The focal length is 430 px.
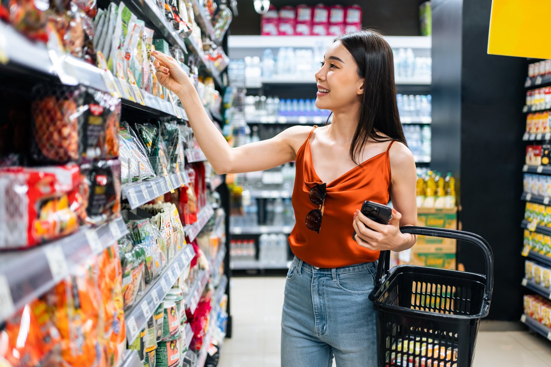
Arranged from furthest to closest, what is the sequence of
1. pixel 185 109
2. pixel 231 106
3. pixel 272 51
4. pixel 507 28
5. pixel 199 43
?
1. pixel 272 51
2. pixel 231 106
3. pixel 199 43
4. pixel 507 28
5. pixel 185 109

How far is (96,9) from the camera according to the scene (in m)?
1.12

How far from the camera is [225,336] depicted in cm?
362

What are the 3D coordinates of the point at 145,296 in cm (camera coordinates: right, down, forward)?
(-38, 33, 127)

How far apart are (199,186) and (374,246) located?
1321 mm

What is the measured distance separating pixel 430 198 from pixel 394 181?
236 centimetres

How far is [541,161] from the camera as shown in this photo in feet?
11.4

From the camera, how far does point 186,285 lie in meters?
1.96

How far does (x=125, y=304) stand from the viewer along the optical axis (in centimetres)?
115

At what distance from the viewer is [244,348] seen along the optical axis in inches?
135

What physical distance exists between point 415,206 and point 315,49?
420cm

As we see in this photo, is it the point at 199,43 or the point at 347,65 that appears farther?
the point at 199,43

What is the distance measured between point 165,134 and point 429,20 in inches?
194

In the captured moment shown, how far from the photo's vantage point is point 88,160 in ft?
2.70

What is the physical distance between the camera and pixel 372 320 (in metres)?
1.40

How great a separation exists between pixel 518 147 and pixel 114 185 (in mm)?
3762

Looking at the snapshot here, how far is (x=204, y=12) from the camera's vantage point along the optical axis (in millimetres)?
2410

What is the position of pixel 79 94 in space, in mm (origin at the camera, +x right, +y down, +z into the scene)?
(-353, -160, 778)

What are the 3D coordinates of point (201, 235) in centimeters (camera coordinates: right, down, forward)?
(-47, 32, 272)

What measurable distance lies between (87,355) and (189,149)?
1.41m

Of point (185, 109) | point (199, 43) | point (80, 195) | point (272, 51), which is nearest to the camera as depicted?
point (80, 195)

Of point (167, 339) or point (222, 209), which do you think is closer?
point (167, 339)
